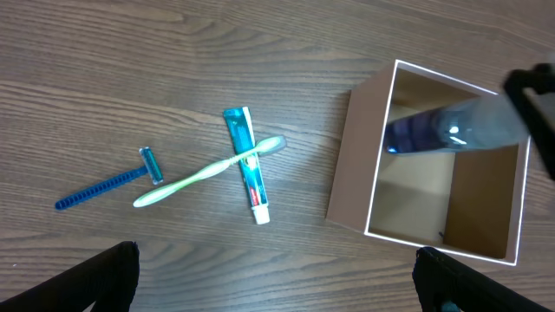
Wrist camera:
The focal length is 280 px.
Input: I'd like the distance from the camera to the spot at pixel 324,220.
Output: I'd estimate 370 mm.
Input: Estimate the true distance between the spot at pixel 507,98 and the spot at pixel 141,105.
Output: It comes to 360 mm.
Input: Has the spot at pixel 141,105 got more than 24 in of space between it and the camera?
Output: nope
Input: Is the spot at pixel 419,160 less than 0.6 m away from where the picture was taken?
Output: yep
